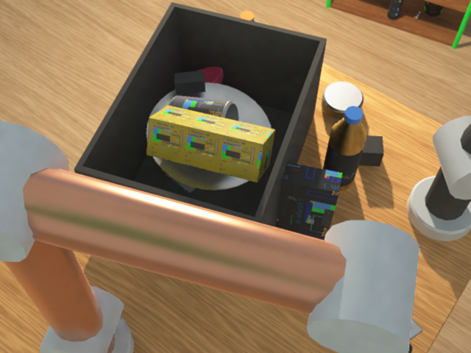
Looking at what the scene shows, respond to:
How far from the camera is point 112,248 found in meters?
0.557

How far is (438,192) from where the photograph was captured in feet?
3.474

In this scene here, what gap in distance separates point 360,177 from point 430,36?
1745mm

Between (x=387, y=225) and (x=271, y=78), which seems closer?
(x=387, y=225)

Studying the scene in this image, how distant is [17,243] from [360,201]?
75.4 centimetres

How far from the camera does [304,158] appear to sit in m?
1.218

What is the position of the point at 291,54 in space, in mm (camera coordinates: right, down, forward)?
(104, -229, 1140)

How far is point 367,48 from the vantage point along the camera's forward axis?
2.676 m

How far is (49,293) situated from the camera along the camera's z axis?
0.715 m

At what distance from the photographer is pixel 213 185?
105.4 centimetres

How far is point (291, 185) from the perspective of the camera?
995 mm

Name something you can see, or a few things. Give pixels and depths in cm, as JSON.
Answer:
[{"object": "can", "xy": [341, 99], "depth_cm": 125.6}, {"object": "bottle", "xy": [346, 146], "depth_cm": 105.9}]

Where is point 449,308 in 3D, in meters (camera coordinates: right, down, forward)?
(0.367, 0.227, 1.047)

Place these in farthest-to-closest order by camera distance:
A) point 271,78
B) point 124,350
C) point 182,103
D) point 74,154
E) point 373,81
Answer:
point 373,81 → point 74,154 → point 271,78 → point 182,103 → point 124,350

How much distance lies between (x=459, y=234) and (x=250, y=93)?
0.496m

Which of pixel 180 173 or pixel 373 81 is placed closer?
pixel 180 173

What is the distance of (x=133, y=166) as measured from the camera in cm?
116.4

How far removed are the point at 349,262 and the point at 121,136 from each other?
60.7 centimetres
